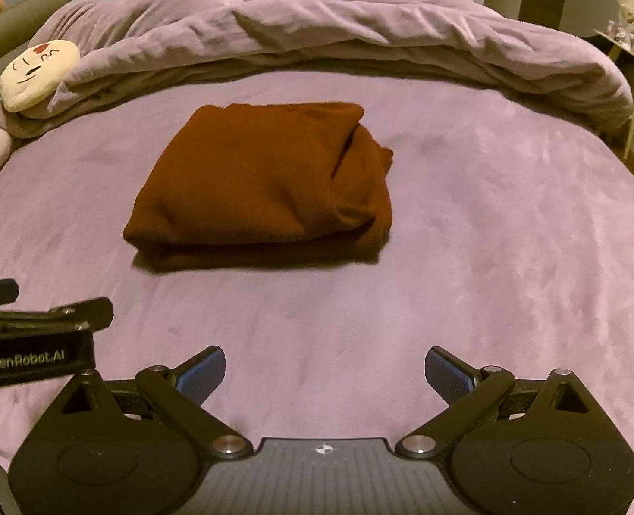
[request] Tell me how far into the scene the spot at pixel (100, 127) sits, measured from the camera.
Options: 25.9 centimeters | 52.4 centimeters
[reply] 52.4 centimeters
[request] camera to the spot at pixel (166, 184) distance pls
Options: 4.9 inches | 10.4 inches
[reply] 10.4 inches
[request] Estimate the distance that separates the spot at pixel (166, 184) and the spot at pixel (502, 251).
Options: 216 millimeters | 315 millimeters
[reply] 315 millimeters
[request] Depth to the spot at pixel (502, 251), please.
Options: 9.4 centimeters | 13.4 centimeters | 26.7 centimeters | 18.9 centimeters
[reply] 26.7 centimeters
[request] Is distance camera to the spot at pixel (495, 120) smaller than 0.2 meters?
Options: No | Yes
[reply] No
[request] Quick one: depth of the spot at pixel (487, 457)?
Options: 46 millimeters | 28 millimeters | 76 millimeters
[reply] 46 millimeters
